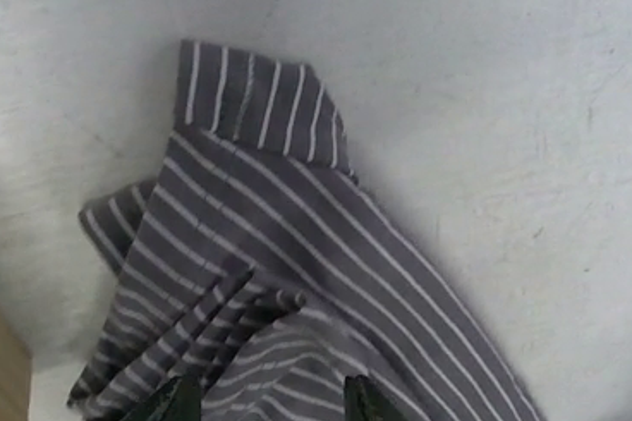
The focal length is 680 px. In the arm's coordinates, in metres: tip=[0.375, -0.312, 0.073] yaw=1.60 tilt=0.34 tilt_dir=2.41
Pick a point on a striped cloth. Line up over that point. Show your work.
Striped cloth: at (272, 286)
Where the gripper would land: (241, 272)
Error right in the image ≈ 0.008 m
Error up in the image ≈ -0.005 m
Image right, in the arm's axes = (cos(yaw), sin(yaw)) = (cos(1.60), sin(1.60)) = (-0.029, 1.000)
Image up, in the arm's axes = (-sin(yaw), cos(yaw)) = (-1.000, -0.029)
Move = error right × image right + error up × image up = 0.008 × (-0.029, 1.000) + (-0.005) × (-1.000, -0.029) = (0.005, 0.008) m
Goal = tip + move = (0.375, -0.312) + (0.005, 0.008) = (0.380, -0.304) m
Distance to move = √(0.005² + 0.008²) = 0.009 m
Lined up already (within 0.02 m)? 0.009 < 0.02, so yes
